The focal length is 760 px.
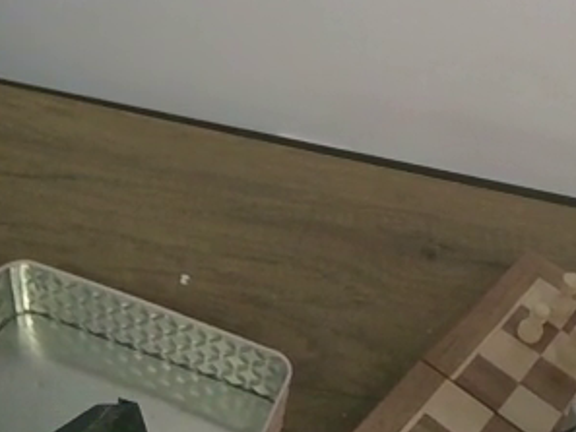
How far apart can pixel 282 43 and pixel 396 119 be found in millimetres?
116

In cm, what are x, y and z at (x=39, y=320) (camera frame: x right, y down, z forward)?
(-14.1, 6.0, 47.6)

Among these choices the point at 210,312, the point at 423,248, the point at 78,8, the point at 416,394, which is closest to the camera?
the point at 416,394

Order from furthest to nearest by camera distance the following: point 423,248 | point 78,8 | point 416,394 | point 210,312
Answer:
point 78,8
point 423,248
point 210,312
point 416,394

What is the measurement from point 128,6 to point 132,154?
0.119 meters

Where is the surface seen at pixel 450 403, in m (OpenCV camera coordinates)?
(0.094, 0.109, 0.438)

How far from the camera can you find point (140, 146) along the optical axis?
61.9cm

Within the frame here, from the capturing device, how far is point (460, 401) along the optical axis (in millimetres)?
439

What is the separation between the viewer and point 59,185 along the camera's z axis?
0.576 metres

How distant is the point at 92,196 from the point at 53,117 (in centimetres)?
10.1

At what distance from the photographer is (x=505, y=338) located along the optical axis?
1.570ft

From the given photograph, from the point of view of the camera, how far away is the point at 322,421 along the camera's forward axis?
452 millimetres

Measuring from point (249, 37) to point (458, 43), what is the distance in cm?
16.8

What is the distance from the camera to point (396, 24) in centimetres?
58.6

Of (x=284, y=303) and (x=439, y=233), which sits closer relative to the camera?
(x=284, y=303)

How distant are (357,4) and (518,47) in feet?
0.433

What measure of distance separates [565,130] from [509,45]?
98 millimetres

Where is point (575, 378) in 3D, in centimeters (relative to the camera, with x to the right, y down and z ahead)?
(17.9, 10.3, 45.9)

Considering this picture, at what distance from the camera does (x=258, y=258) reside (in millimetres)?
543

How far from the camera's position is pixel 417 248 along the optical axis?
56.9 centimetres

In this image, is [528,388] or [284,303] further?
[284,303]

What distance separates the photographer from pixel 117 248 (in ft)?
1.756

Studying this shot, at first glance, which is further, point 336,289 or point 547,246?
point 547,246
